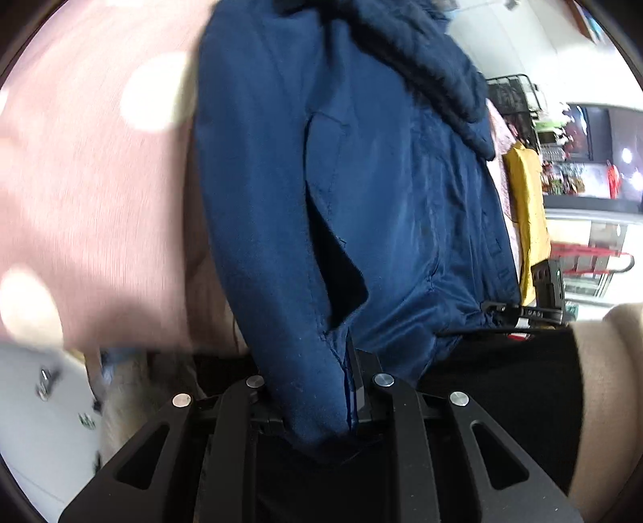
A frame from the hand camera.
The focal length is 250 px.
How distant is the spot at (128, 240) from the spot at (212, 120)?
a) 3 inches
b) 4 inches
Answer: a) 3 inches
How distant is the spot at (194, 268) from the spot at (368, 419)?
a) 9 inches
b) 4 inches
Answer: b) 4 inches
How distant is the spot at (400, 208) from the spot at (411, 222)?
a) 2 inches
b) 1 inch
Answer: b) 1 inch
